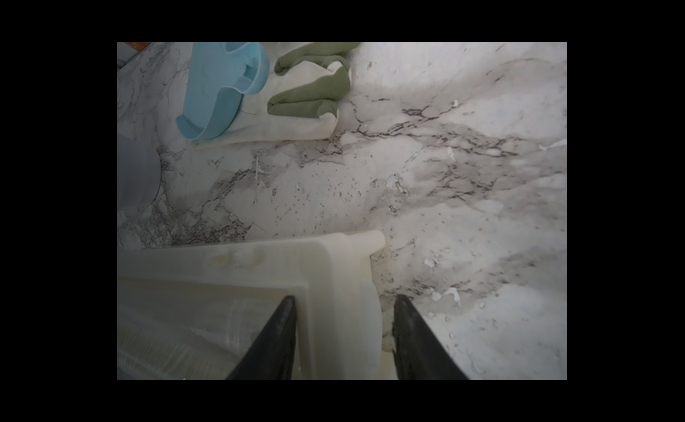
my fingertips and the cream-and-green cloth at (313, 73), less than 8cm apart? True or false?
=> False
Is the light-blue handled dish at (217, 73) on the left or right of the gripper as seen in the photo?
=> left
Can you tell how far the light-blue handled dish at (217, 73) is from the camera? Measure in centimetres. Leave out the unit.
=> 26.1
